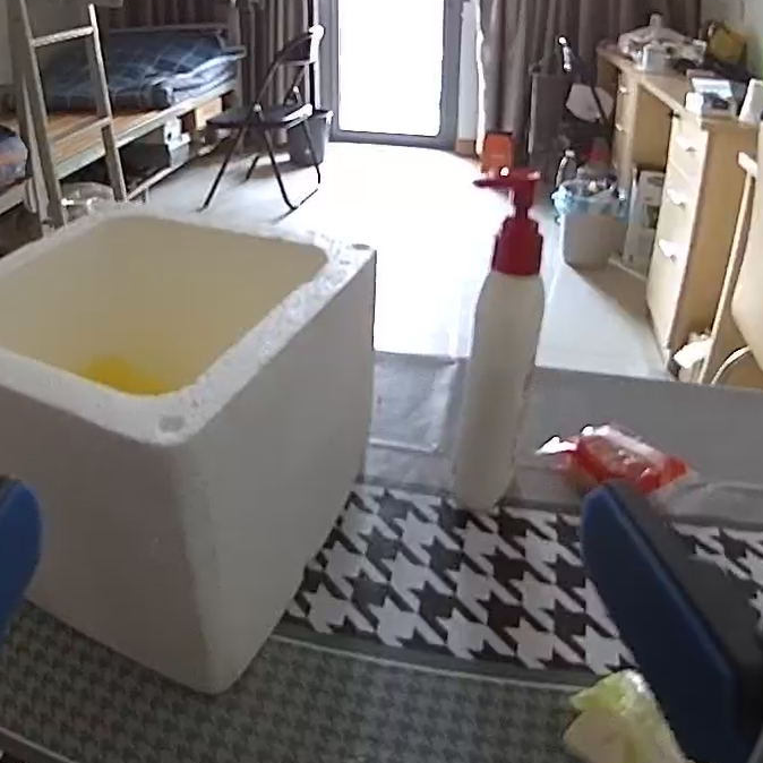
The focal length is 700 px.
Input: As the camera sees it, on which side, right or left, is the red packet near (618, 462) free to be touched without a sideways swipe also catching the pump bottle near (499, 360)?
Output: right
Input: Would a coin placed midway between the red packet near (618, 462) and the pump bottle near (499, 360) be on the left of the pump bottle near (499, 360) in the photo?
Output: no
